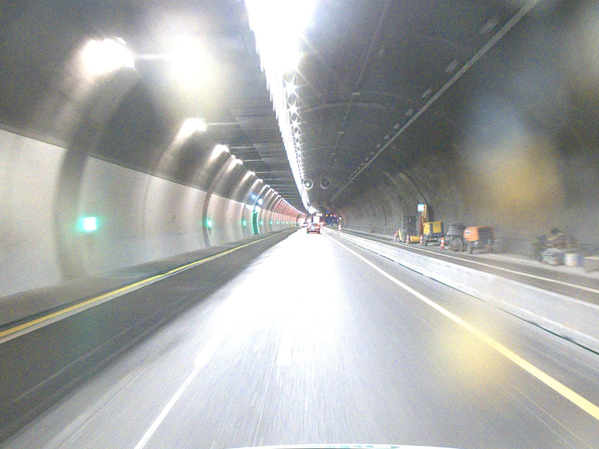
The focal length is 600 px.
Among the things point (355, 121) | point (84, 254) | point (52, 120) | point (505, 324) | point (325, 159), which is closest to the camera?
point (505, 324)

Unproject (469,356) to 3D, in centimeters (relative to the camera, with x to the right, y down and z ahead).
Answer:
(196, 146, 692)

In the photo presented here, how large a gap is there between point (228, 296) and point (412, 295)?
12.8ft

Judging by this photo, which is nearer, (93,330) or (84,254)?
(93,330)

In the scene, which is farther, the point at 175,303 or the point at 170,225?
the point at 170,225

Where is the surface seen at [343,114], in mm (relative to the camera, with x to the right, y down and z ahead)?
(2848, -6739, 38834)

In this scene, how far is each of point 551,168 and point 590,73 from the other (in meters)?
8.03

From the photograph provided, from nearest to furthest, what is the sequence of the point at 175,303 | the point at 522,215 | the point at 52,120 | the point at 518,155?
the point at 175,303 → the point at 52,120 → the point at 518,155 → the point at 522,215

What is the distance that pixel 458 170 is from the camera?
38.9m

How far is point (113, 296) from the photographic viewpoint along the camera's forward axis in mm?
12282

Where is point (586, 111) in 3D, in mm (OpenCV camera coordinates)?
(9759, -3661, 20233)

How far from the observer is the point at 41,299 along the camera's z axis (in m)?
11.3

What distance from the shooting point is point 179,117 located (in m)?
20.7

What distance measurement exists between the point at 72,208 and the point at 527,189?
21769 millimetres

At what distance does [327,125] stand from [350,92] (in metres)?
10.8

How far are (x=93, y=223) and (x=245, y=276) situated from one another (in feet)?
14.1

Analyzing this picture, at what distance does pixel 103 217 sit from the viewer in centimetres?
1768

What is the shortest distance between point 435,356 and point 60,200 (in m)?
10.6

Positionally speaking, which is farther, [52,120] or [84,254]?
[84,254]

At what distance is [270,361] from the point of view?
6.70 metres

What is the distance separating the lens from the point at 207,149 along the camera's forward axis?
92.4ft

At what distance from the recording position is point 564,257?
22.3m

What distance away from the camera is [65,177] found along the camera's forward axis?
14.8 m
